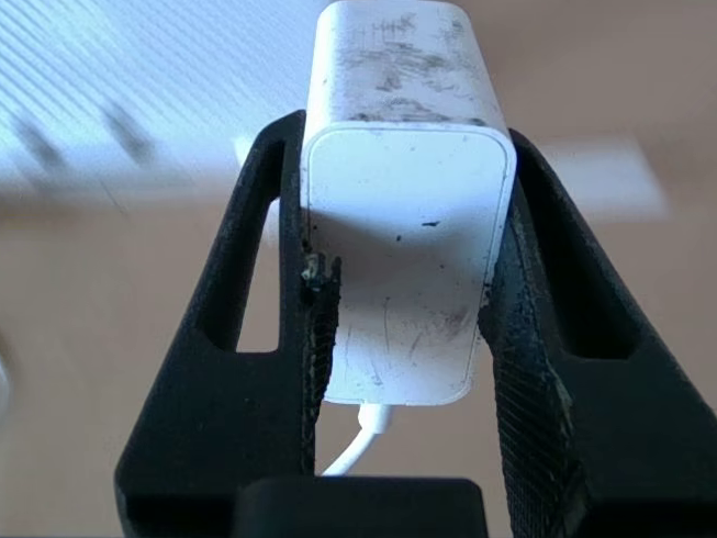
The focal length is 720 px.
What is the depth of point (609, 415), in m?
0.073
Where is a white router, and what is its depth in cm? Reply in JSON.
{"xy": [45, 53], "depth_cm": 26.2}
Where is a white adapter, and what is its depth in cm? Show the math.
Position in the image: (407, 205)
Edges: (302, 202), (507, 206)
Size in pixels = √((507 - 302)² + (206 - 202)²) = 205 px
Physical size ≈ 2.9 cm
Depth = focal length · physical size / size in pixels = 720 · 2.9 / 205 = 10.2 cm
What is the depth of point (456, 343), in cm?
11.6
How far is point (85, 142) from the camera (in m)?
0.252
